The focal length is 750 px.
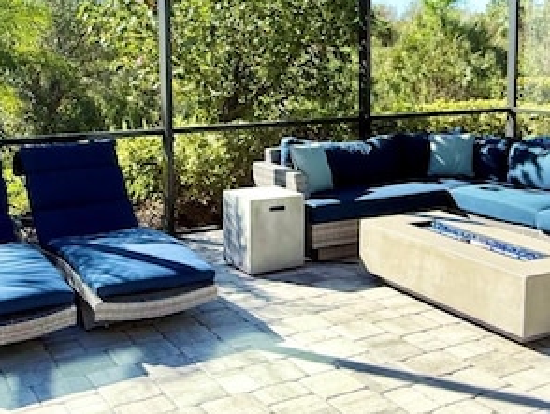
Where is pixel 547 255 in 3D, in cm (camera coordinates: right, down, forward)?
(172, 30, 468)

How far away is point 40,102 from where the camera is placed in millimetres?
8084

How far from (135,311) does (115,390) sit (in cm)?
65

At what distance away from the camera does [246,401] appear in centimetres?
385

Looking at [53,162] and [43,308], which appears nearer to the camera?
[43,308]

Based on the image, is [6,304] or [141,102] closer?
[6,304]

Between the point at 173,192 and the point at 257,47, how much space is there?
82.2 inches

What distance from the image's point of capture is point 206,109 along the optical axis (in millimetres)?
8165

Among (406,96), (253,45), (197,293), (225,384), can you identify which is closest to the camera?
(225,384)

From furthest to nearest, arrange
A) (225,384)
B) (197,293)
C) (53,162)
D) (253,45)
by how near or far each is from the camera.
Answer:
(253,45), (53,162), (197,293), (225,384)

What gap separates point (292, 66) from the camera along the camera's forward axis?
27.1 ft

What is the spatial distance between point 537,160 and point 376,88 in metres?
3.76

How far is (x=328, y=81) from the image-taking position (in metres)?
8.37

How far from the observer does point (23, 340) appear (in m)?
4.34

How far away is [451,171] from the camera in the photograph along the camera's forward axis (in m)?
7.08

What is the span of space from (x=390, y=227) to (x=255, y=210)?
107cm

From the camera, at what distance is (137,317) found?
460 centimetres

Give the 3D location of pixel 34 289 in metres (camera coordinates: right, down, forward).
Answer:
(-1.33, 0.44, 4.35)

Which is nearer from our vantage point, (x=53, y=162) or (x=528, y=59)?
(x=53, y=162)

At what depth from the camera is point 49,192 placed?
18.6ft

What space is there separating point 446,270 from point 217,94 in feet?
13.4

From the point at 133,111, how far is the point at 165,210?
73.2 inches

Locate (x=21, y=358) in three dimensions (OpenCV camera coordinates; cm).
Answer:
(-142, 84, 445)
